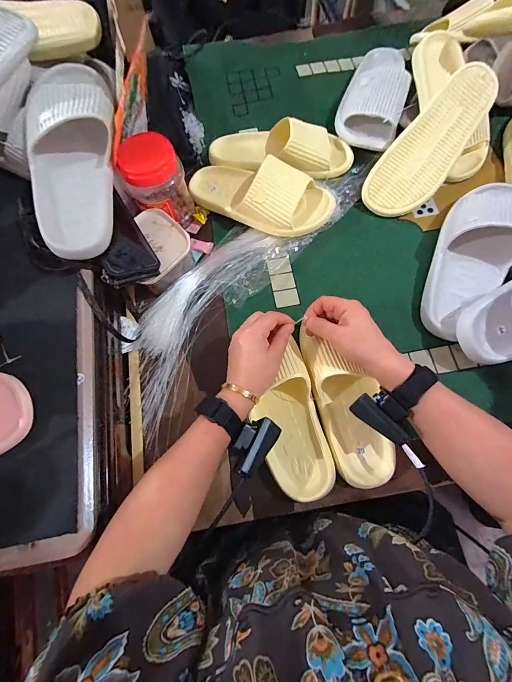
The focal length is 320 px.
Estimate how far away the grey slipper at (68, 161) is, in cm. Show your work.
Edges: (70, 63), (68, 260)
Actual size parallel to the image plane ≈ 26.8 cm
Size in pixels = √((70 − 68)² + (260 − 63)²) = 197 px
Depth = focal length × actual size / size in pixels = 320 × 26.8 / 197 = 43.5 cm
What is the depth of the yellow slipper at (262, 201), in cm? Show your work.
Edges: (202, 168), (328, 221)
Actual size parallel to the image plane ≈ 23.3 cm
Size in pixels = √((328 − 202)² + (221 − 168)²) = 137 px
Depth = focal length × actual size / size in pixels = 320 × 23.3 / 137 = 54.4 cm
